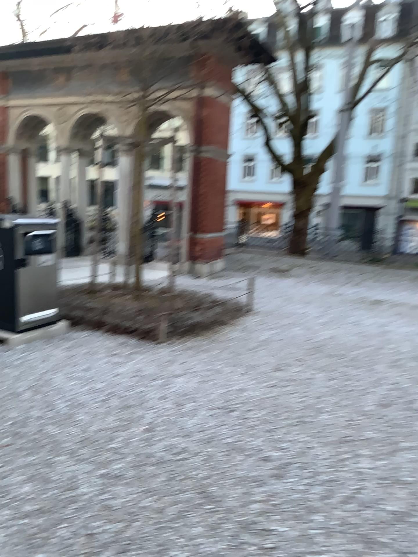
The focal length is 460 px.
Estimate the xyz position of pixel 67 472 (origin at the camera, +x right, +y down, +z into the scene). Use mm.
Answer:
(-812, 1153, 2662)

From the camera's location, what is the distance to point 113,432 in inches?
124

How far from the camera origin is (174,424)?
3324 millimetres

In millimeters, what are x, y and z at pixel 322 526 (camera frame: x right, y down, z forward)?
(568, 1267, 2299)

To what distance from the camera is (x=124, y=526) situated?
2.25 m

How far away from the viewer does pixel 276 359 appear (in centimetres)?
492

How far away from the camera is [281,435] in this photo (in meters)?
3.24

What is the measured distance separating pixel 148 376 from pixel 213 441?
1329 millimetres

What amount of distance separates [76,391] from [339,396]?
7.34 ft

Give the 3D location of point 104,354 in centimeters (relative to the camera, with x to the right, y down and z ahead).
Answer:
(-108, 86, 483)

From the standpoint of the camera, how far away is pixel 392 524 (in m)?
2.34

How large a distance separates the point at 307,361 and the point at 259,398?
1.17m

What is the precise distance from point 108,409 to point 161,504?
122 cm

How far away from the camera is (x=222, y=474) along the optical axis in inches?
107

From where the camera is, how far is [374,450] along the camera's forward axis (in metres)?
3.10

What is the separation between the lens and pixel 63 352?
4781 millimetres
